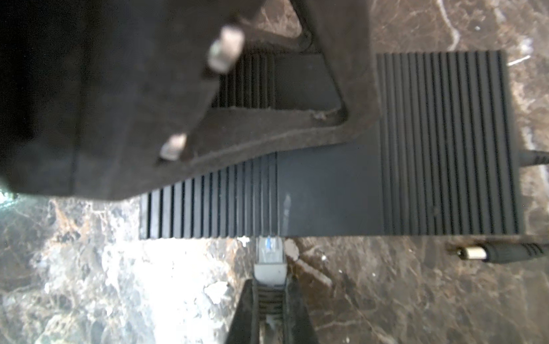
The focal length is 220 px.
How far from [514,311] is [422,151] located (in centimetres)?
9.1

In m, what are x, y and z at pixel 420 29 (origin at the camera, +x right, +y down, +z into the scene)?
(0.075, -0.069, 0.113)

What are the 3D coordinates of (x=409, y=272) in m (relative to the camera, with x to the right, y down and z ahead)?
(0.063, 0.044, 0.108)

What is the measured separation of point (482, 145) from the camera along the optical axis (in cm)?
8.3

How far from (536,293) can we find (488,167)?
7.5 cm

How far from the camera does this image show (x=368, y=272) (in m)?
0.108

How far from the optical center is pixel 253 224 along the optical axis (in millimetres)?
84

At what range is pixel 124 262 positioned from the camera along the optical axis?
0.351 ft

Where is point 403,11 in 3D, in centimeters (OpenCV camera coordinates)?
(6.7, -7.8, 11.4)

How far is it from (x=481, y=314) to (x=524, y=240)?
39 millimetres

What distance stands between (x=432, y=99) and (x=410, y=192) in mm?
34

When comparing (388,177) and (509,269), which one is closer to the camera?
(388,177)

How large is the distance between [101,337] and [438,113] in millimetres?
170

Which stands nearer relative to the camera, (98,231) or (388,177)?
(388,177)

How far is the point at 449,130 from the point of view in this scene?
0.083 meters

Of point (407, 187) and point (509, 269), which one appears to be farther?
point (509, 269)

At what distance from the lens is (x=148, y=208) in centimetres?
8.2

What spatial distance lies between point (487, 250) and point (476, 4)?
4.55 inches

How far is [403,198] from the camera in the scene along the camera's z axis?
0.082 meters

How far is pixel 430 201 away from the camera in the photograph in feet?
0.269

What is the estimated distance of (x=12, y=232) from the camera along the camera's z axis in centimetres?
10.8
